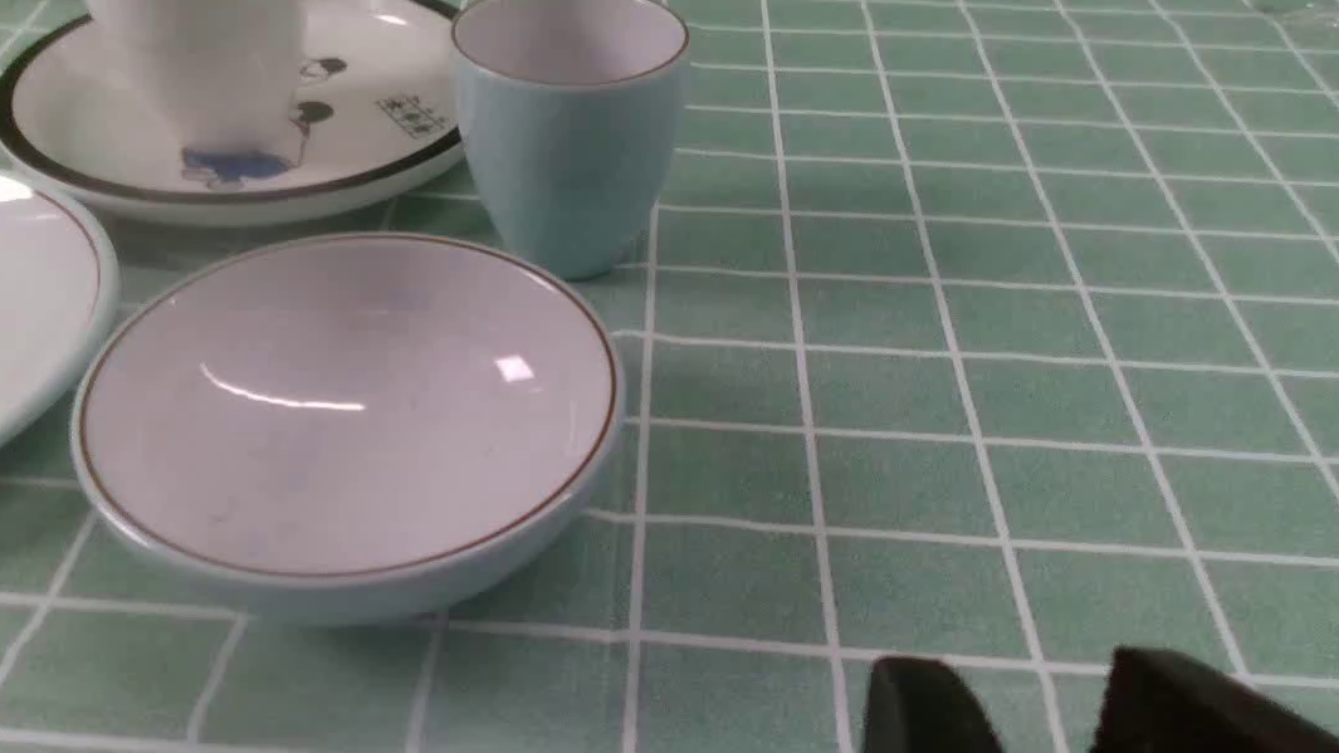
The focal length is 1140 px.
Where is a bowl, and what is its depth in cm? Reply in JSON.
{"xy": [346, 423], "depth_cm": 32.8}
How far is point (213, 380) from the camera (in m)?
0.306
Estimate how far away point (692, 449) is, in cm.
32.7
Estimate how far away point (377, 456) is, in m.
0.320
